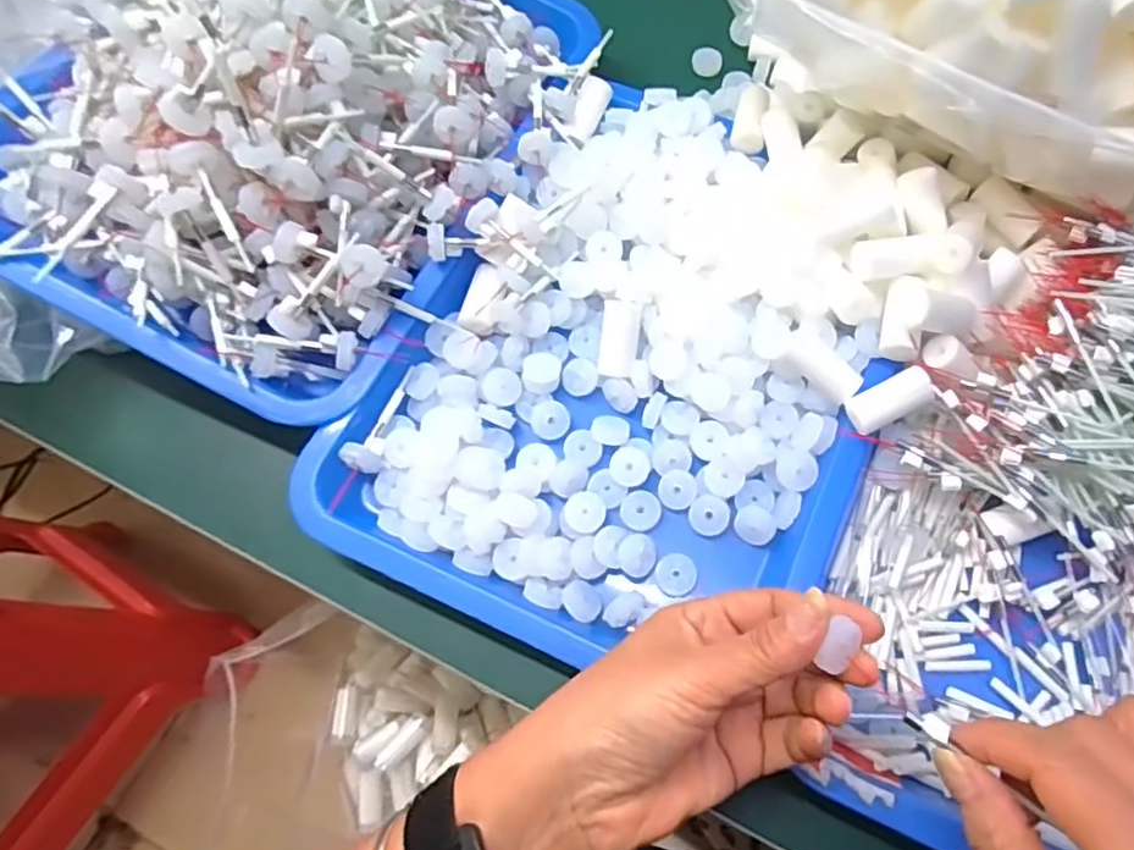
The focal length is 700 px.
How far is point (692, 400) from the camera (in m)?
0.340
